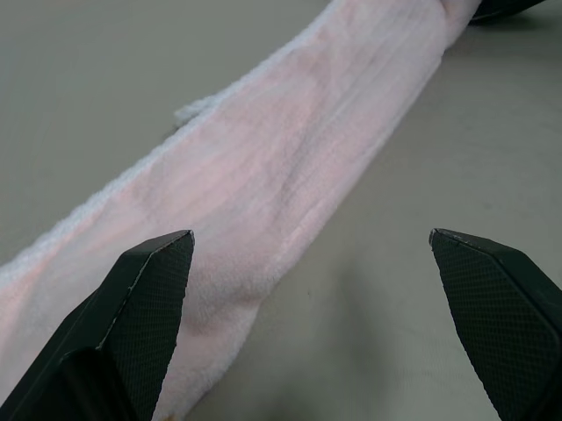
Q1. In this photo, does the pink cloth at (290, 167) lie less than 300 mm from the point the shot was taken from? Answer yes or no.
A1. Yes

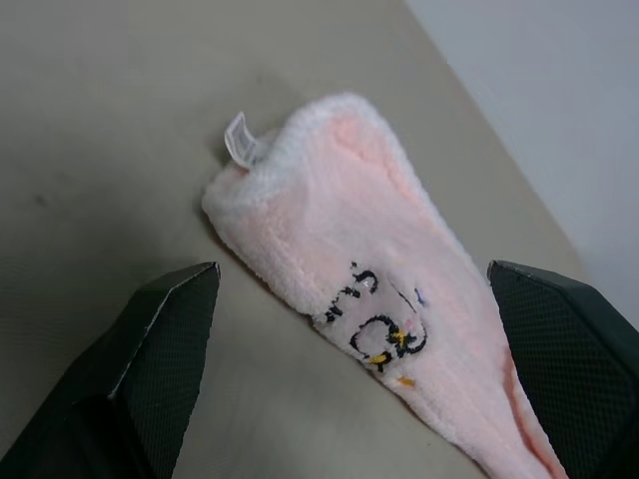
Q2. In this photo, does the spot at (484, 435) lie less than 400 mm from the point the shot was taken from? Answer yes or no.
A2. Yes

